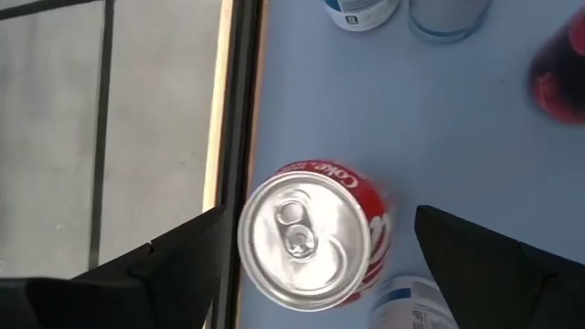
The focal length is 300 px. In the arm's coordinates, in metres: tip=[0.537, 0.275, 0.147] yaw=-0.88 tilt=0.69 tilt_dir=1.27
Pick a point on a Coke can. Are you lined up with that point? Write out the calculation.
Coke can: at (311, 239)
Going straight down, the gripper lands at: (322, 217)
Offset right in the image ~ -0.003 m
Offset up in the image ~ -0.009 m
Image right, in the arm's axes = (cos(yaw), sin(yaw)) = (cos(-0.88), sin(-0.88)) = (0.637, -0.771)
Image up, in the arm's axes = (-sin(yaw), cos(yaw)) = (0.771, 0.637)
Move = offset right * image right + offset up * image up = -0.003 * (0.637, -0.771) + (-0.009) * (0.771, 0.637) = (-0.009, -0.003) m
Goal = tip + move = (0.537, 0.275) + (-0.009, -0.003) = (0.528, 0.272) m
Length of the move = sqrt((-0.009)**2 + (-0.003)**2) = 0.009 m
Lined up (within 0.02 m)? 0.009 < 0.02, so yes
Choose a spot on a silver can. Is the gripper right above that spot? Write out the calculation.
Silver can: at (411, 306)
Going straight down, the gripper lands at: (322, 217)
Offset right in the image ~ 0.023 m
Offset up in the image ~ -0.045 m
Image right, in the arm's axes = (cos(yaw), sin(yaw)) = (cos(-0.88), sin(-0.88)) = (0.637, -0.771)
Image up, in the arm's axes = (-sin(yaw), cos(yaw)) = (0.771, 0.637)
Move = offset right * image right + offset up * image up = 0.023 * (0.637, -0.771) + (-0.045) * (0.771, 0.637) = (-0.020, -0.046) m
Goal = tip + move = (0.537, 0.275) + (-0.020, -0.046) = (0.517, 0.229) m
Length of the move = sqrt((-0.020)**2 + (-0.046)**2) = 0.050 m
Lined up (within 0.02 m)? 0.050 >= 0.02, so no
